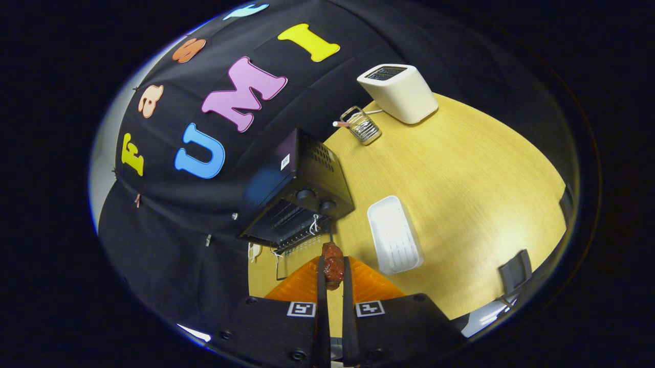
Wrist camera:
the surface at 358,114 to the surface at 373,257 straight line (inches) ... 17.4
range to the white ridged tray (inches) ... 10.3
depth at the black toaster oven (inches) ... 12.3
the wooden table at pixel 460,179 z-depth (inches) ... 9.7
spatial distance the surface at 264,157 to the surface at 302,162 (inches) ... 22.5
